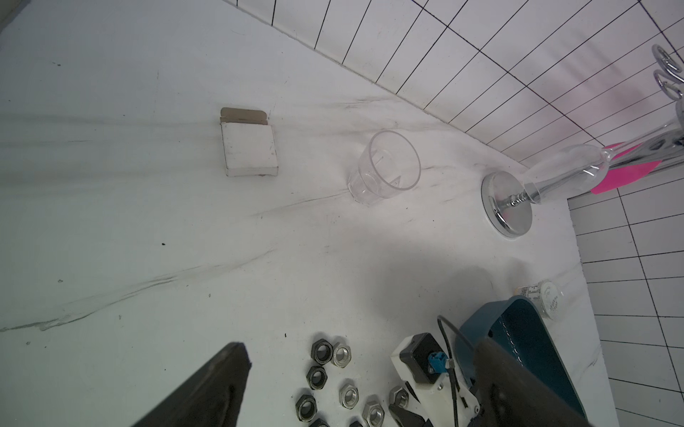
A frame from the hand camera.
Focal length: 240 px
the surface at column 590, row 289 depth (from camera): 25.0 inches
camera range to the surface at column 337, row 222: 14.0 inches
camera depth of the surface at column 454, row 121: 22.2 inches
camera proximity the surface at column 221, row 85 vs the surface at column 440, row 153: The surface at column 221, row 85
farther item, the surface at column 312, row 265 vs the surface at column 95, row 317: The surface at column 312, row 265
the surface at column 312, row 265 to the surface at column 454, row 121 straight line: 18.3 inches
